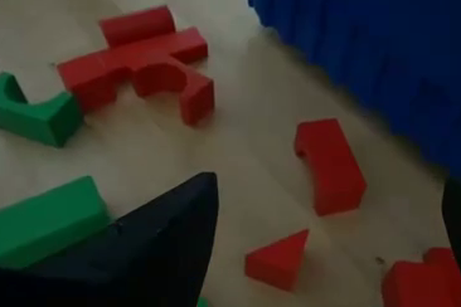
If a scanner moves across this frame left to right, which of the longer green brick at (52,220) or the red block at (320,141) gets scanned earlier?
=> the longer green brick
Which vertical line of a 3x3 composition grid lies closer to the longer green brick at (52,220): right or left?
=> left
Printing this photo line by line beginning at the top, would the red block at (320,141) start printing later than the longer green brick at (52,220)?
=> no
